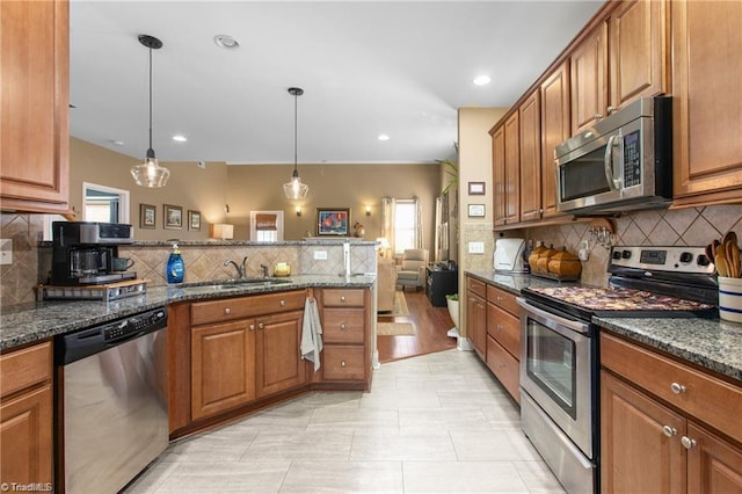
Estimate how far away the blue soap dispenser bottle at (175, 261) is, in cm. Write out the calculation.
Edges: (175, 242), (175, 284)
Actual size ≈ 30.0 cm
Apparent size = 284 - 242 = 42 px
Focal length ≈ 340 px
Depth = focal length * actual size / apparent size = 340 * 30.0 / 42 = 242.9 cm
